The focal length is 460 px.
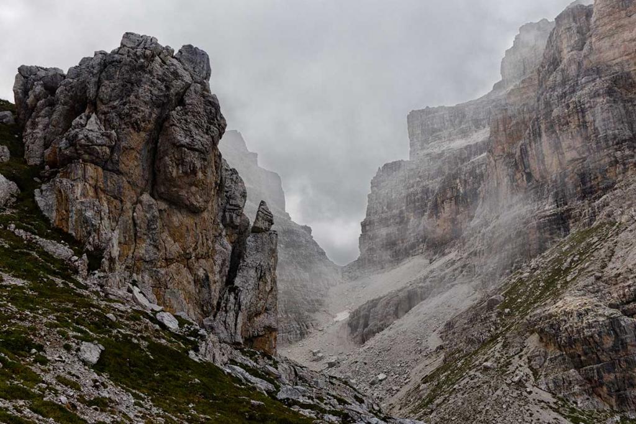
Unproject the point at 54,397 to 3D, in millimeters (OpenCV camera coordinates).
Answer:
(-14496, 10193, 25562)

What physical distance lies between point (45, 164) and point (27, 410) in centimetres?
5531

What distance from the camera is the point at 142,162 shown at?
237ft

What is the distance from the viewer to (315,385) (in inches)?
2894

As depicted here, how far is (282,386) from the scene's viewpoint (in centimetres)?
6138

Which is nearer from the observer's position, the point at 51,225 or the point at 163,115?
the point at 51,225

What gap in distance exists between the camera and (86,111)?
71.7 metres

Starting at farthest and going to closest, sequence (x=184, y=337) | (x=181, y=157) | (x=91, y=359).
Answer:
(x=181, y=157)
(x=184, y=337)
(x=91, y=359)

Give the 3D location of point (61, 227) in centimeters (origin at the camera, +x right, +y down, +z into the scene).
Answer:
(-3240, 200, 5866)

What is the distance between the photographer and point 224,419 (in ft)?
115

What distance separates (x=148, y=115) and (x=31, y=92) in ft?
73.6

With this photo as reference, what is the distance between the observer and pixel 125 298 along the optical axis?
54156 mm

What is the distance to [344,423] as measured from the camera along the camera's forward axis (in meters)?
47.8

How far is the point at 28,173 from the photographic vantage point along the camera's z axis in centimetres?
6538

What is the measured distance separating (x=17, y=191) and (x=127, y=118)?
18.5 m

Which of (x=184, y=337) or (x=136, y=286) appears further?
(x=136, y=286)

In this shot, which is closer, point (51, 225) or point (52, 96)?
point (51, 225)

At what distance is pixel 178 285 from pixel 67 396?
4558 cm

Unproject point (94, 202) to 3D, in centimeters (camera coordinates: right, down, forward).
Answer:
(-3029, -130, 6291)

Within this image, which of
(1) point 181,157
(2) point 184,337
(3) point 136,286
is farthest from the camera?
(1) point 181,157

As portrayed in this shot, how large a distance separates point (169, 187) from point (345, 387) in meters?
43.6

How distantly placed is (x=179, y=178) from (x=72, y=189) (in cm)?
1599

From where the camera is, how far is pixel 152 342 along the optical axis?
4472cm
